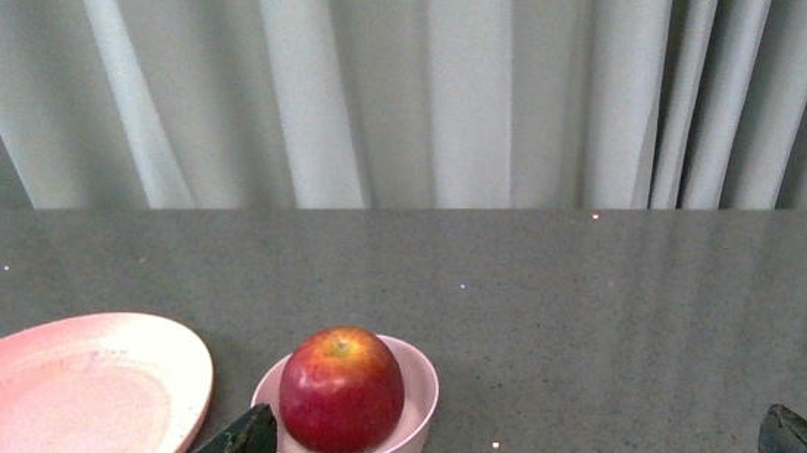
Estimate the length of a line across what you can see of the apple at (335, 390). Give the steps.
Actual size ≈ 7.7 cm
Edge pixels: (279, 390), (404, 390)
Apparent size = 404 − 279 = 125 px
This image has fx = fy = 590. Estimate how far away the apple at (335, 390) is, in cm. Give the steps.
Depth = focal length × actual size ÷ apparent size = 590 × 7.7 ÷ 125 = 36.3 cm
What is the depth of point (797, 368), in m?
0.466
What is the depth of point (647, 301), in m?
0.547
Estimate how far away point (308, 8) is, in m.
0.586
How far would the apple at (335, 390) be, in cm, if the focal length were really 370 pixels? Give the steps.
Depth = focal length × actual size ÷ apparent size = 370 × 7.7 ÷ 125 = 22.8 cm
